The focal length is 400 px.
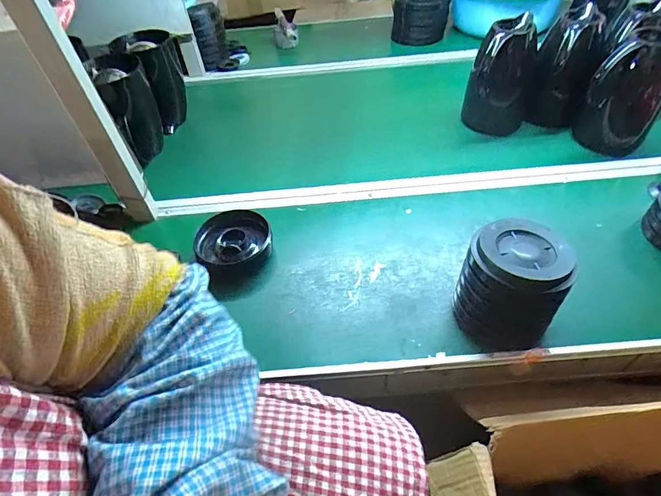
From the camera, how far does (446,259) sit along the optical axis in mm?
645

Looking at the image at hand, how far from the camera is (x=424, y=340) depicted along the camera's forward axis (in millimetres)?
546

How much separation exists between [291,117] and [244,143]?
0.538 ft

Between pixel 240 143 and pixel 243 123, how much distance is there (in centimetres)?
6.3

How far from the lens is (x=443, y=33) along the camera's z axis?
1.277 m

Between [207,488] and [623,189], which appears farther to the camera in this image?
[623,189]

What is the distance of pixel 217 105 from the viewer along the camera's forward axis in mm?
1126

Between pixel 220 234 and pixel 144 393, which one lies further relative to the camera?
pixel 220 234

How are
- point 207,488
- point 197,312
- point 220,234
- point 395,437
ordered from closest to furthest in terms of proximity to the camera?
point 207,488
point 197,312
point 395,437
point 220,234

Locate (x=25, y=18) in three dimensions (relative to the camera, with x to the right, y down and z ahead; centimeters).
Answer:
(-36.1, -27.1, 47.5)

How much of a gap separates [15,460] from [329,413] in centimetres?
26.0

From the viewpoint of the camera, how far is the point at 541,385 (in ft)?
2.128

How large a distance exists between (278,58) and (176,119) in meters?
0.499

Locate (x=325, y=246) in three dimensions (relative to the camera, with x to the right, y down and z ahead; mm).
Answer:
(-8, -2, 670)

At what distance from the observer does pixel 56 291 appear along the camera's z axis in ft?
0.687

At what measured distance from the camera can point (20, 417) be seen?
0.192 m

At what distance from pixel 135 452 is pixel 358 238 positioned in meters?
0.511

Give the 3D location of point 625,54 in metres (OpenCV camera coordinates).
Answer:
(0.513, -0.338, 0.696)

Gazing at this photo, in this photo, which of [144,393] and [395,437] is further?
[395,437]

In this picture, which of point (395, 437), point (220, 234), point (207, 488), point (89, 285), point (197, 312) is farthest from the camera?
point (220, 234)

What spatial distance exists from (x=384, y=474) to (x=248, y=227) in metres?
0.429

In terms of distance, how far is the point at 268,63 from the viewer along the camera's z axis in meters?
1.235

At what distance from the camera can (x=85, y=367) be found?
0.763 ft
